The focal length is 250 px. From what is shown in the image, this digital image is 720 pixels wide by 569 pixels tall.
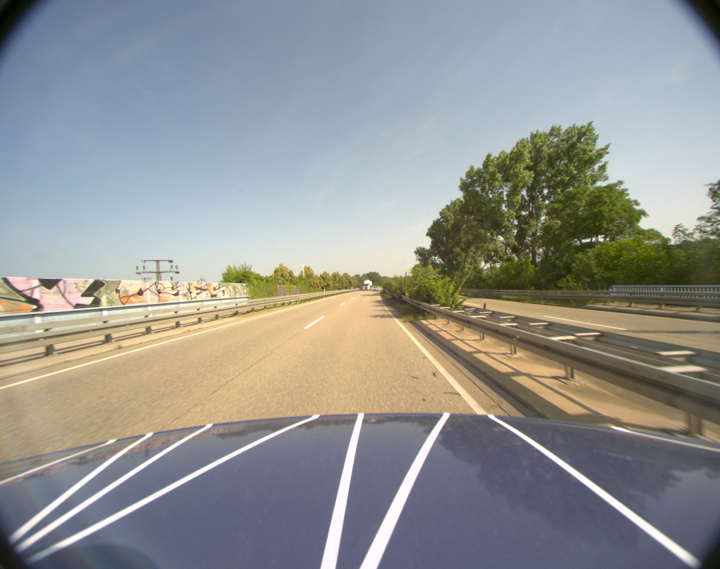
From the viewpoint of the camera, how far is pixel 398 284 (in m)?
21.7

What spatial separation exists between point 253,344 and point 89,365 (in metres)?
3.50

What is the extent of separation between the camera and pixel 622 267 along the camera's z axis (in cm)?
1736

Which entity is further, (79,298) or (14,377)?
(79,298)

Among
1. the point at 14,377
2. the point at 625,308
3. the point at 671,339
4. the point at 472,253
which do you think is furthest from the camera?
the point at 472,253

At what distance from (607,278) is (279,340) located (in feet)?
72.3

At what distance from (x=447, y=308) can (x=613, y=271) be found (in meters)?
16.0

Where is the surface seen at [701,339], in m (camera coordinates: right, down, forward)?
(10.22, 1.58, 7.60)

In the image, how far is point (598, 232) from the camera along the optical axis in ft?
80.1

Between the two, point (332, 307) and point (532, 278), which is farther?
point (532, 278)

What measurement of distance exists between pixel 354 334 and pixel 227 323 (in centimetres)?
697

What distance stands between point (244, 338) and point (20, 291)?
6494mm

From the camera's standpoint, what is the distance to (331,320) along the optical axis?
1273 centimetres

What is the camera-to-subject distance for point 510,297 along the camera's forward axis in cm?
2506

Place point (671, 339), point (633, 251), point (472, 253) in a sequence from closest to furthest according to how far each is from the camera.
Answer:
point (671, 339) < point (633, 251) < point (472, 253)

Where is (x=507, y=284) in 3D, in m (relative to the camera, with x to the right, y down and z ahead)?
(17.80, -0.41, 30.76)

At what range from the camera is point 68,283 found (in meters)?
8.79

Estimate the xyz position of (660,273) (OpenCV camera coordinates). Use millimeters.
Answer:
(20770, -934, 17526)

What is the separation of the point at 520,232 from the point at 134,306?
4418 cm

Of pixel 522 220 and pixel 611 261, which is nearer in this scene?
pixel 611 261

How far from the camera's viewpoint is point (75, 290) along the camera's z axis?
9.00 metres

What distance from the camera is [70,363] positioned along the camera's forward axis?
18.9 ft

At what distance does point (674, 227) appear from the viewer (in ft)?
47.5
